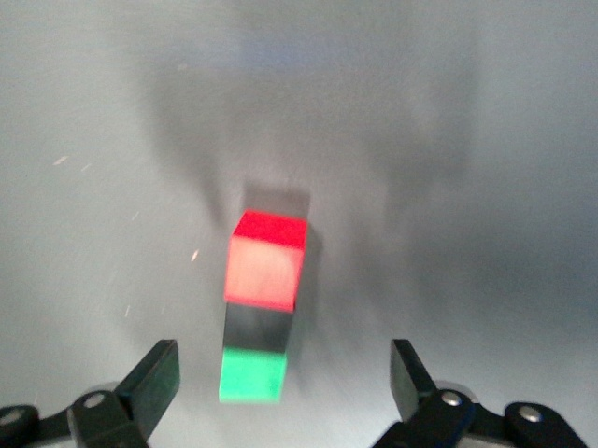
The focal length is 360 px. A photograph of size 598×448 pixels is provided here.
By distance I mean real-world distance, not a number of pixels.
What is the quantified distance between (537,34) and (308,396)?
0.795 feet

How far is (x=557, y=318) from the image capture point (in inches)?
8.85

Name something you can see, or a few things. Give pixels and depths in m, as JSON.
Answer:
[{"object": "red cube", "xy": [265, 265], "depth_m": 0.157}]

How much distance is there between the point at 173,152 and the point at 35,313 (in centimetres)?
13.4

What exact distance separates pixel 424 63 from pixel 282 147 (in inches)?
3.00

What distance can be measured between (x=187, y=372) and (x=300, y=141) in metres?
0.166

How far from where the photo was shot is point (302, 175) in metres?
0.185

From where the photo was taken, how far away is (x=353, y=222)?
0.196m

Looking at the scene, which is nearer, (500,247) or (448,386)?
(500,247)

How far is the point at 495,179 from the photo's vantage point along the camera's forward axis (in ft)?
0.616

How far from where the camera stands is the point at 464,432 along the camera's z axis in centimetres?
9.2

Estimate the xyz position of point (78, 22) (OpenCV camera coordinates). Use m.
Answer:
(-0.096, -0.088, 0.155)

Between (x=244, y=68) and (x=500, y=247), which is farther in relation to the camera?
(x=500, y=247)

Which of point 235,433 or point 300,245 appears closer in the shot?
point 300,245

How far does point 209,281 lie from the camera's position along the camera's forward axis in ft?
0.681

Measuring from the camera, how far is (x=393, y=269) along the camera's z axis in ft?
0.683

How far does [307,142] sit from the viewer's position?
0.584 feet

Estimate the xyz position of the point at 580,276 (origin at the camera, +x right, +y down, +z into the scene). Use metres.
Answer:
(0.166, 0.030, 0.212)
